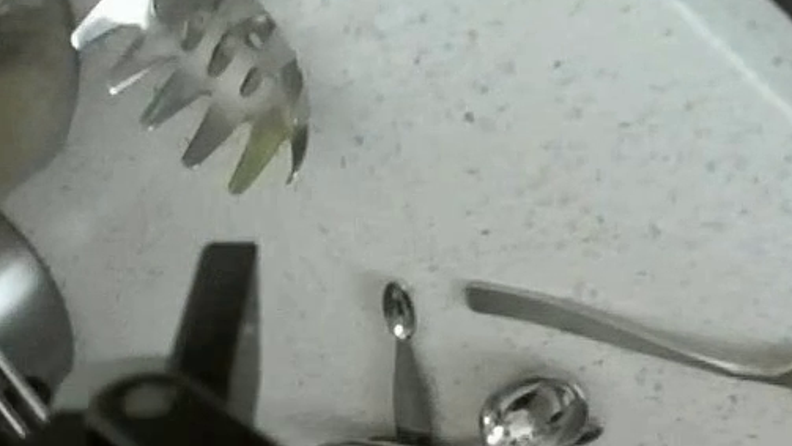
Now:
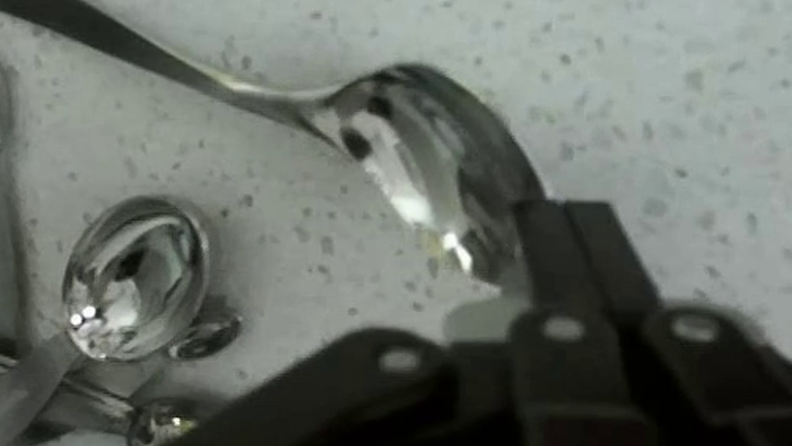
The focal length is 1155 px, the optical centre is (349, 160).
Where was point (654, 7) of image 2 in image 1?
out of view
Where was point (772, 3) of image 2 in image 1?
out of view
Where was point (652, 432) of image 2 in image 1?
on the gripper
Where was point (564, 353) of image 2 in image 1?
on the gripper
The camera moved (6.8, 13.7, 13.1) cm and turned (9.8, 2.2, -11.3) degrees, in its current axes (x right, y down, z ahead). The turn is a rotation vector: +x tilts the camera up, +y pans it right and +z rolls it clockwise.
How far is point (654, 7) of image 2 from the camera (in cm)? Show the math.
In image 1: out of view, so can't triangulate
Estimated depth ≈ 17.9 cm
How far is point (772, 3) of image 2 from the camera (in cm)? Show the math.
In image 1: out of view, so can't triangulate
Estimated depth ≈ 17.0 cm
